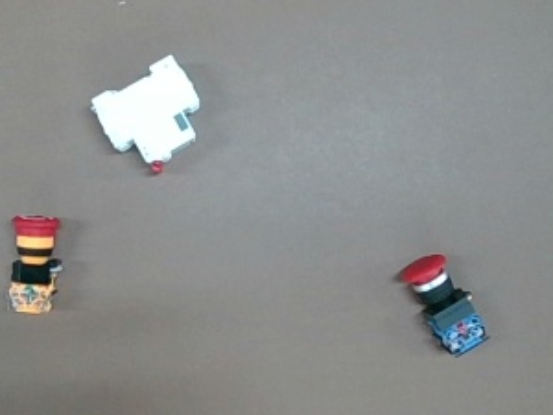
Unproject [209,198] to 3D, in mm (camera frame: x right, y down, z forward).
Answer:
(-57, -7, 594)

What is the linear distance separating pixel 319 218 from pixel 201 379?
16.7 centimetres

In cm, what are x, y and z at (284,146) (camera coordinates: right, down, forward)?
(0.6, -5.0, 60.0)

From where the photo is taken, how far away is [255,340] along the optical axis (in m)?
0.596

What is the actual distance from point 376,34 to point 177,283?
26.5cm

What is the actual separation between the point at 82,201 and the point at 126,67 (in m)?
0.118

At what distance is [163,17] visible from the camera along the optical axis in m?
0.591

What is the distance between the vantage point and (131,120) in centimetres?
55.3

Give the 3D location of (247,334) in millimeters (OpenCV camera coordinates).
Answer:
(-25, 107, 596)

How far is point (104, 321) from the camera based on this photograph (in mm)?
584

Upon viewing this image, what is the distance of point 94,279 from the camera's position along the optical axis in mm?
584

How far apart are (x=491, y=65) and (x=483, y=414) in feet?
0.957

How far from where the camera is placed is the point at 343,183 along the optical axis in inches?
23.81

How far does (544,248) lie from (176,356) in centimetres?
32.2

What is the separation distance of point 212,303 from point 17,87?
24.3 cm

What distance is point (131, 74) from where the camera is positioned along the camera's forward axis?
0.588 meters

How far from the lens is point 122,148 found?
1.842ft

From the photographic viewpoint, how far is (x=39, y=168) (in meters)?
0.580
